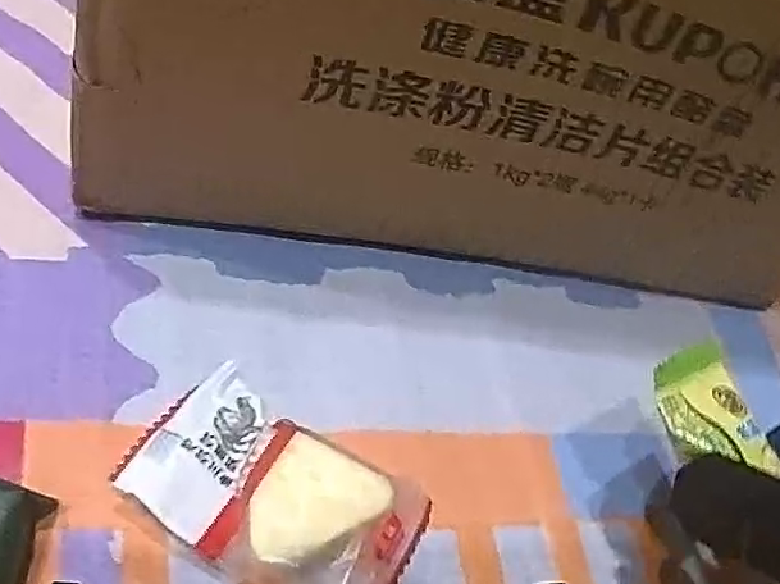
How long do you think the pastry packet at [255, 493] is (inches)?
2.4 inches

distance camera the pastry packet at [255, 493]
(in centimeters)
16.1 centimeters

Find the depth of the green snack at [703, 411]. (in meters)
0.153 meters

